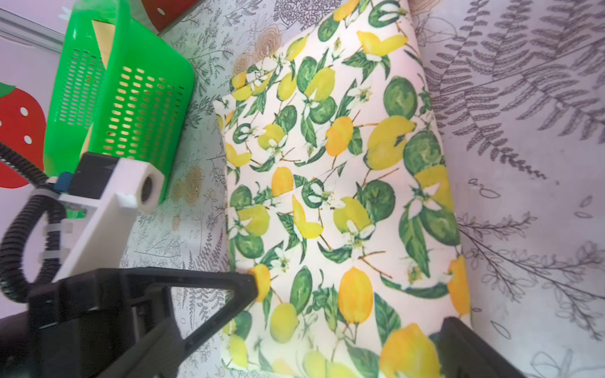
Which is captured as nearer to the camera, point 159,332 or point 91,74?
point 159,332

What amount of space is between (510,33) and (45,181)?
0.301 m

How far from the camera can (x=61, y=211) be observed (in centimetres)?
18.5

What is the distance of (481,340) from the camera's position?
8.0 centimetres

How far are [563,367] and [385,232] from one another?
0.288 feet

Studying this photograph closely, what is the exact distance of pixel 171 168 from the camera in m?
0.374

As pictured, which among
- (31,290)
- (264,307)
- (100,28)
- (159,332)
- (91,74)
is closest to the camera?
(159,332)

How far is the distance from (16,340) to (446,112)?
0.804ft

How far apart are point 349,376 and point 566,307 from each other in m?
0.108

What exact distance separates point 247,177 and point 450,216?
162 mm

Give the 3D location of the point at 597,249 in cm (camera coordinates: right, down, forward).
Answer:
(12.1, 2.3, 10.6)

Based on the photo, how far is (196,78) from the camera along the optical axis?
355mm

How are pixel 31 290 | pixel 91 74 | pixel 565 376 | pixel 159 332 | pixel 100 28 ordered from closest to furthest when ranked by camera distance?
pixel 159 332 → pixel 565 376 → pixel 31 290 → pixel 100 28 → pixel 91 74

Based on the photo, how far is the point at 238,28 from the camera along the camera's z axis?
300 mm

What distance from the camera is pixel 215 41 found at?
1.093ft

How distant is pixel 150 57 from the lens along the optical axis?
297mm

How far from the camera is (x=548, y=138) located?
0.119 metres

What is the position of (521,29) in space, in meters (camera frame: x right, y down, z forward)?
(0.110, -0.075, 0.130)

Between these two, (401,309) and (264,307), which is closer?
(401,309)

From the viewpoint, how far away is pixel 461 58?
14.7cm

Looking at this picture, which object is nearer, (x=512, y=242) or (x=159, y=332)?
(x=159, y=332)

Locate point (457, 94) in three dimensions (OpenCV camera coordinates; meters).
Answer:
(0.087, -0.049, 0.146)

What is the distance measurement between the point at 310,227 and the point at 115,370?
126 millimetres
